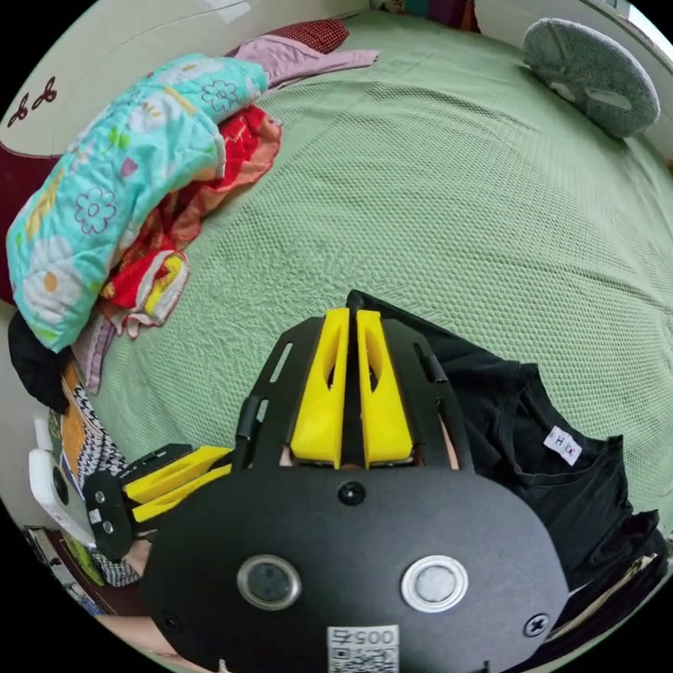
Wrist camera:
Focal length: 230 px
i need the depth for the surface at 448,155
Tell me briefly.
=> Somewhere near 25 cm.
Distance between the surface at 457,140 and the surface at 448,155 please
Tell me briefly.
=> Around 5 cm.
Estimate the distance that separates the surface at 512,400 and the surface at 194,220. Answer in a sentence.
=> My estimate is 52 cm.
